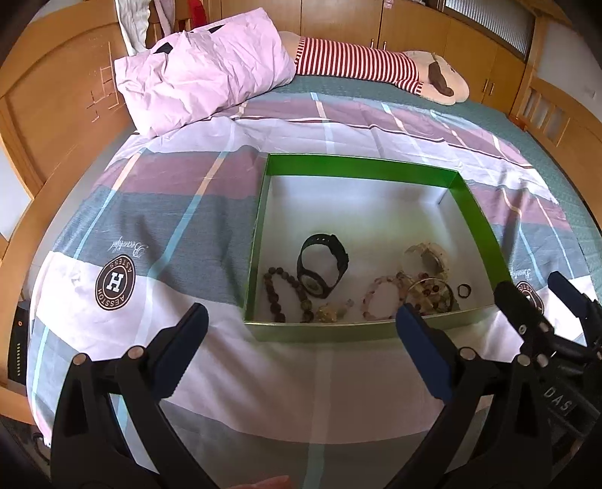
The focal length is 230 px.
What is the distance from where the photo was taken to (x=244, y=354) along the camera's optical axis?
20.1cm

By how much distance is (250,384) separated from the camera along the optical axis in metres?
0.183

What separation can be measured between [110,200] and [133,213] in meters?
0.091

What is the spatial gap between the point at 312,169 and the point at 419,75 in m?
0.856

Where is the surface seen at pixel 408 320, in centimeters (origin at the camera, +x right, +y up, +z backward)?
(5.0, -3.7, -9.4)

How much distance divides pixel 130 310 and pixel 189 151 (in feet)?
1.074

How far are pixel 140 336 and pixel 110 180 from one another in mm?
334

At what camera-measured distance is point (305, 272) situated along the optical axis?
0.226 m

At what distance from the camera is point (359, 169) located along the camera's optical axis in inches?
11.20

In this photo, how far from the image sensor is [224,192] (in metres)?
0.331

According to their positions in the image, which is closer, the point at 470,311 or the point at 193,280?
the point at 470,311

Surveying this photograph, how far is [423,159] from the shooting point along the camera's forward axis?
0.413 meters

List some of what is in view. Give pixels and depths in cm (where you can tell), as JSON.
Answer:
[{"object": "black watch", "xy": [320, 263], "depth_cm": 26.5}, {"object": "shallow green box", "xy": [485, 230], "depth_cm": 22.1}, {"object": "small dark ring", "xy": [464, 290]}, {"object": "pink bead bracelet", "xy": [380, 297]}, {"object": "dark bead bracelet", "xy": [278, 293]}, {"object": "striped plush toy", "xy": [361, 68], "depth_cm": 72.1}]

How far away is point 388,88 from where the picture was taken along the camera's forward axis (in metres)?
0.730

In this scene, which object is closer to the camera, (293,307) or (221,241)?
(293,307)

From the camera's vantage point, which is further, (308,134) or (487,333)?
(308,134)

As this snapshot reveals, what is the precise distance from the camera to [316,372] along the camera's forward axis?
0.194 meters

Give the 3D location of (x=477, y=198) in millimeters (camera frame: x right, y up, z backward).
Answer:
(345, 80, -351)
